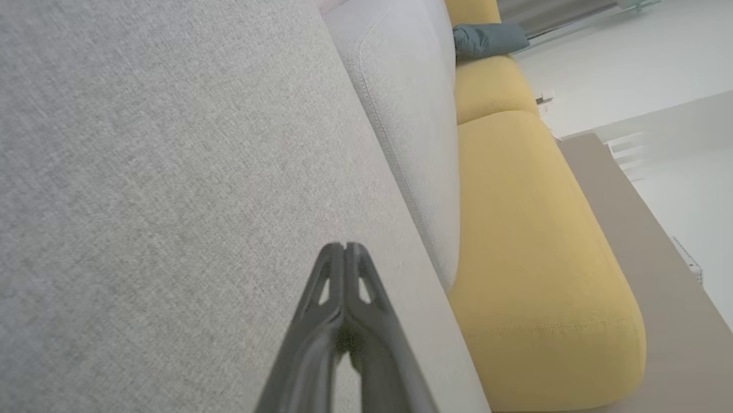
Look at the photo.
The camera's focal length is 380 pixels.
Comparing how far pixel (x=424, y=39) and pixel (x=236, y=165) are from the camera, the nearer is pixel (x=236, y=165).
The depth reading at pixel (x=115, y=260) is 126 millimeters.
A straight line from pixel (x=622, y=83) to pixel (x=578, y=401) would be 1887 millimeters long.
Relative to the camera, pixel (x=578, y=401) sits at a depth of 824 millimeters.
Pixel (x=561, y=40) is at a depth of 3054 millimeters.
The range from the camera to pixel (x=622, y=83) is 2091 millimeters.
